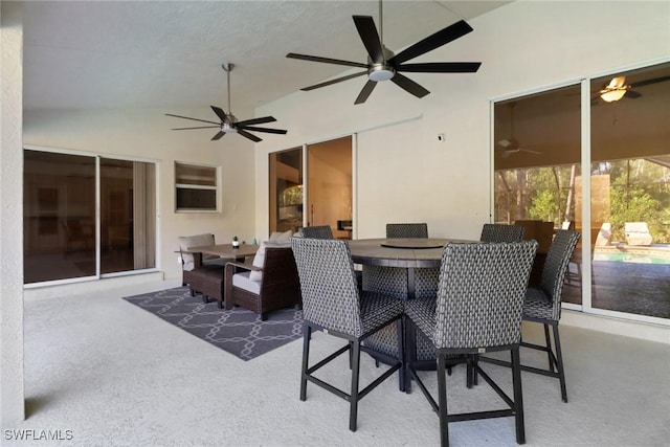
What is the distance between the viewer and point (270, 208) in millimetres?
7207

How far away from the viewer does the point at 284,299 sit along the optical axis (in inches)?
143

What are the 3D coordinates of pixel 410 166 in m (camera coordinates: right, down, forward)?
(1.15, -0.86, 4.77)

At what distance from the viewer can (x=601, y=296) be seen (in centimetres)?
330

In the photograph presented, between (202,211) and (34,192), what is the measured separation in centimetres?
250

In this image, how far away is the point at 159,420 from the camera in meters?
1.76

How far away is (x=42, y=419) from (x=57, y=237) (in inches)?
159

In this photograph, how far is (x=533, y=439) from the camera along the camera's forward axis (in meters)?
1.59

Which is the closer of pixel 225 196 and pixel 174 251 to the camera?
pixel 174 251

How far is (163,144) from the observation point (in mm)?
5738

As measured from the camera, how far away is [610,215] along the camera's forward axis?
330cm

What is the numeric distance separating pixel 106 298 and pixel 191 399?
333 cm

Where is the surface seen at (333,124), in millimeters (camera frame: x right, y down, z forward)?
(-29, -1812, 5715)

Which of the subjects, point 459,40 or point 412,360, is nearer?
point 412,360

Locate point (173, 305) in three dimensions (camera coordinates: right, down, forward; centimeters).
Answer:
(-208, 105, 404)

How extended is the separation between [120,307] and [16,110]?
299 cm

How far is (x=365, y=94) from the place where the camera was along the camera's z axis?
134 inches

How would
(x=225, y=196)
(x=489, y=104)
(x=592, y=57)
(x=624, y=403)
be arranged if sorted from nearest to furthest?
(x=624, y=403)
(x=592, y=57)
(x=489, y=104)
(x=225, y=196)

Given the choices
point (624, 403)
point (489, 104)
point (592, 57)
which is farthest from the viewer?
point (489, 104)

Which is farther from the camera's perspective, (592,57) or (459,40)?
(459,40)

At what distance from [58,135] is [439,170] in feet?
18.2

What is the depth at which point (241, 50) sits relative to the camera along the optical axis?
13.3ft

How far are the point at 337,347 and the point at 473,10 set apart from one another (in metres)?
4.15
